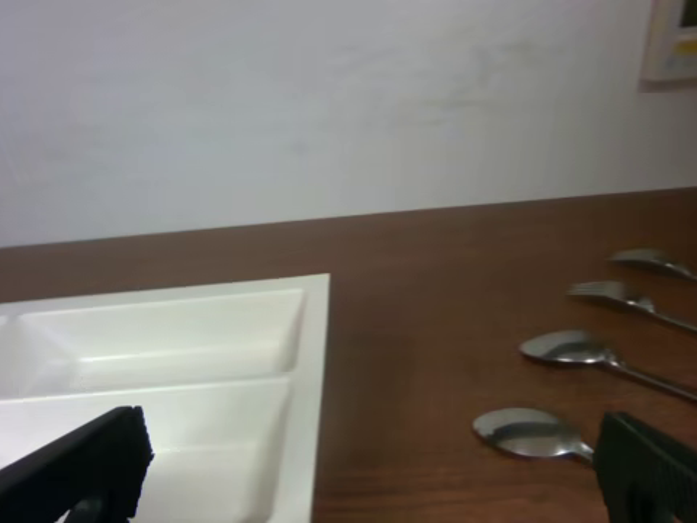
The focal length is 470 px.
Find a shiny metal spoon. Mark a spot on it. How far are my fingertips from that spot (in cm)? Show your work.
Where the fingertips would meet: at (366, 433), depth: about 9.5 cm
Shiny metal spoon: at (522, 430), depth: about 29.8 cm
Forward = object depth - fingertip depth = 29.8 - 9.5 = 20.3 cm
Right of the fingertips: about 9.8 cm
Down from the fingertips: about 7.4 cm
Distance = sqrt(forward^2 + right^2 + down^2) = sqrt(20.3^2 + 9.8^2 + 7.4^2) = 23.7 cm
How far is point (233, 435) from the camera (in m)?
0.304
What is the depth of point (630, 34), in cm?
54.3
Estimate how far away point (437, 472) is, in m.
0.282
